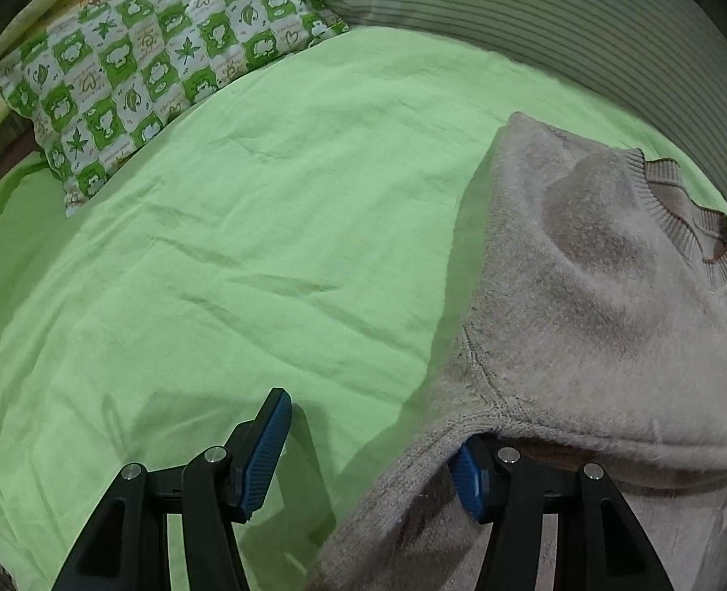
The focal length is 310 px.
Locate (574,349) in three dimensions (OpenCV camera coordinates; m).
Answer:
(0.087, 0.021, 0.103)

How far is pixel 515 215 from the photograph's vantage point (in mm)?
127

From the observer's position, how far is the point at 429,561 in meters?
0.084

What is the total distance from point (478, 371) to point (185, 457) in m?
0.135

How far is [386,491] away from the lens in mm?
81

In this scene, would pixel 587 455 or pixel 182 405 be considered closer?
pixel 587 455

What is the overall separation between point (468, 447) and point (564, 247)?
0.352 feet

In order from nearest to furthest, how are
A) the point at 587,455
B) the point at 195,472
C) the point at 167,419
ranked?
the point at 195,472 → the point at 587,455 → the point at 167,419

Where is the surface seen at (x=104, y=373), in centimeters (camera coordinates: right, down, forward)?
(-15.9, 4.5, 13.2)

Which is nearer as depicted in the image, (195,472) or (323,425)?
(195,472)

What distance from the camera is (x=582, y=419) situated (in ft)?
0.278

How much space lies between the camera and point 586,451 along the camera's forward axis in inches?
3.36

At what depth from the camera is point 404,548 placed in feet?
0.286

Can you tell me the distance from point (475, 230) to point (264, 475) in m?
0.143

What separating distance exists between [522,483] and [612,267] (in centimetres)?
11.9

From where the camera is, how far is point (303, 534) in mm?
99

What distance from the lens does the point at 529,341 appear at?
0.348ft

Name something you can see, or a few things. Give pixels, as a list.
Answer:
- sweater (590, 299)
- bed sheet (218, 229)
- printed cotton pillow (135, 66)
